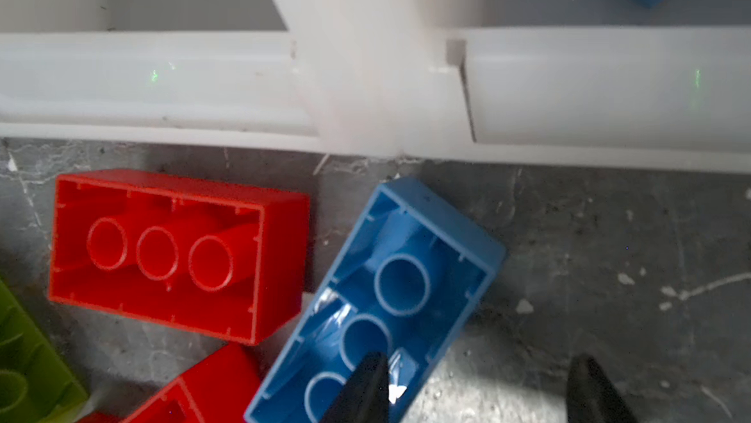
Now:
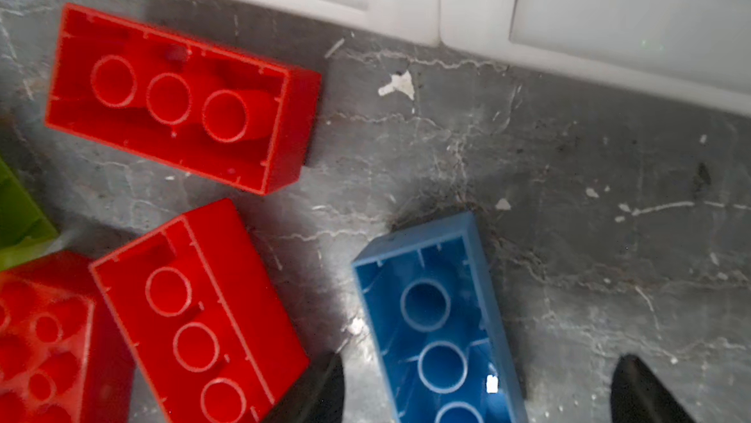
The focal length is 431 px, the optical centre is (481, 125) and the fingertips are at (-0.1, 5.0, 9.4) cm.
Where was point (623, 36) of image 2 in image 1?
[606, 115]
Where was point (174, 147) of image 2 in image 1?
[166, 303]
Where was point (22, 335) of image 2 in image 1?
out of view
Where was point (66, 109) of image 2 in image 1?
[67, 279]
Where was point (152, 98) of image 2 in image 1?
[141, 255]
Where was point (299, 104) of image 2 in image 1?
[283, 235]
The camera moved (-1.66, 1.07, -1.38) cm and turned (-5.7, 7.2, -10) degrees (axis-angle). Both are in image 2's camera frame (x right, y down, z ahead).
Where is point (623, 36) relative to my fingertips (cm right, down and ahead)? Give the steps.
In image 1: (606, 115)
Lens distortion: small
Without the rotation = (606, 115) rotated by (5.7, -7.2, 10) degrees = (553, 90)
Shift in x = 553 − 623 = -70 px
Pixels from centre = 553 − 481 = 72 px
Depth = (focal length × move right − pixels from centre × move ahead) ÷ shift = (431 × (-1.66) − 72 × (-1.38)) ÷ (-70) = (-715.46 − (-99.36)) ÷ (-70) = -616.1 ÷ (-70) = 8.8 cm
Right of the camera = (x − centre x) × depth ÷ focal length = (623 − 481) × 8.8 ÷ 431 = 2.9 cm
Down from the camera = (y − centre y) × depth ÷ focal length = (36 − 125) × 8.8 ÷ 431 = -1.8 cm
From the fingertips = (right, down, depth) − fingertips = (2.9, -1.8, 8.8) − (-0.1, 5.0, 9.4) = (3.0, -6.8, -0.6) cm
Is that point where the fingertips would close? no
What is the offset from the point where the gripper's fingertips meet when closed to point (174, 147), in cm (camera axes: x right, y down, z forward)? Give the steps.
In image 1: (166, 303)
Lens distortion: small
Without the rotation = (166, 303) rotated by (5.7, -7.2, 10) degrees = (60, 206)
Shift in x = 60 − 174 = -114 px
Pixels from centre = 60 − 481 = -421 px
Depth = (focal length × move right − pixels from centre × move ahead) ÷ shift = (431 × (-1.66) − (-421) × (-1.38)) ÷ (-114) = (-715.46 − 580.98) ÷ (-114) = -1296.44 ÷ (-114) = 11.4 cm
Right of the camera = (x − centre x) × depth ÷ focal length = (174 − 481) × 11.4 ÷ 431 = -8.1 cm
Down from the camera = (y − centre y) × depth ÷ focal length = (147 − 125) × 11.4 ÷ 431 = 0.6 cm
From the fingertips = (right, down, depth) − fingertips = (-8.1, 0.6, 11.4) − (-0.1, 5.0, 9.4) = (-8.0, -4.4, 2.0) cm
Is that point where the fingertips would close? no
